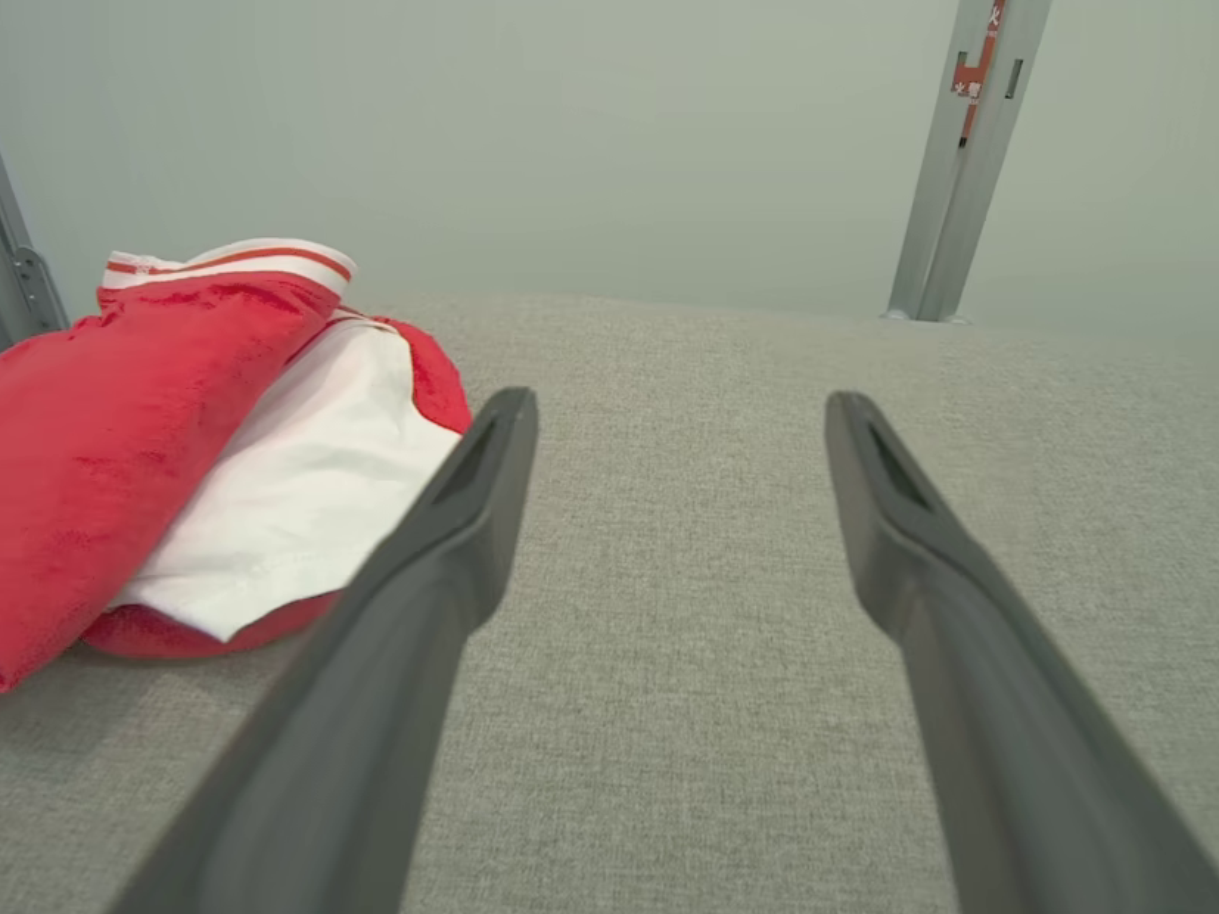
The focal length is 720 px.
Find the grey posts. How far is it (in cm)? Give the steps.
Location: (944, 236)
Edge pixels: (940, 79), (1021, 99)
Size in pixels = sqrt((1021 - 940)**2 + (99 - 79)**2) = 83 px
Actual size ~ 8.0 cm
Distance from the camera = focal length * actual size / size in pixels = 720 * 8.0 / 83 = 69.4 cm
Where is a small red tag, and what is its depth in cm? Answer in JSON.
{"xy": [973, 78], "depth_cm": 66.5}
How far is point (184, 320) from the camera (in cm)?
24.3
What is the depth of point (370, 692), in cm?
6.4
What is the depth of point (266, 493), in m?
0.231
